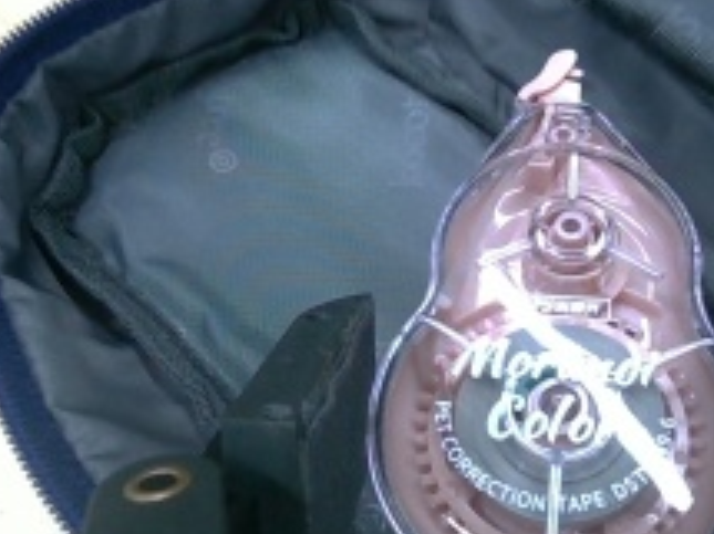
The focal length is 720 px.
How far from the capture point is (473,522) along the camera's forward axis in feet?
0.273

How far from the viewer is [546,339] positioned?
87 millimetres

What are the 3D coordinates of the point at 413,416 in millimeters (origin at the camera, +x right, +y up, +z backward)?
(7, -18, -89)

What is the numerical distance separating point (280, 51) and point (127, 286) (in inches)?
2.90

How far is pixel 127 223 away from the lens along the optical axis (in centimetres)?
17.5

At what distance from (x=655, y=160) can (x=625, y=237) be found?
0.075 meters

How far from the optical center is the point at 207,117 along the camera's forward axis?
0.190m

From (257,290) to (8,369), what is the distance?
0.052 m

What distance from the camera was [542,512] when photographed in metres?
0.081

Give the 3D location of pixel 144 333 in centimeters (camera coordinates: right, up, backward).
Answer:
(-4.2, -1.4, -15.6)

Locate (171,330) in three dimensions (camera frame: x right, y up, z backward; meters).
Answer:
(-0.038, -0.014, -0.162)

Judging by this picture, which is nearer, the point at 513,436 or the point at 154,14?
the point at 513,436

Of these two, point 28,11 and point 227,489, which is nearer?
point 227,489

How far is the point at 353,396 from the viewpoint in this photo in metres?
0.087

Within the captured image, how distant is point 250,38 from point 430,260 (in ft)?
0.249

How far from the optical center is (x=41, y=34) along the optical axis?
0.164m

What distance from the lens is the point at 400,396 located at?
3.53 inches

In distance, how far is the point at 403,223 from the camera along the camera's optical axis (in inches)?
6.79

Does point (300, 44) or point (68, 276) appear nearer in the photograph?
point (68, 276)

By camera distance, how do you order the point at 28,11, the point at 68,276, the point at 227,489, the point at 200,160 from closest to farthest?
1. the point at 227,489
2. the point at 68,276
3. the point at 200,160
4. the point at 28,11

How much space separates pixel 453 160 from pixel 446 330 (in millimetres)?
95

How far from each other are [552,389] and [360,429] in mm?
24

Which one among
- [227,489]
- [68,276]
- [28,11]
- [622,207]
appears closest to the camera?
[227,489]
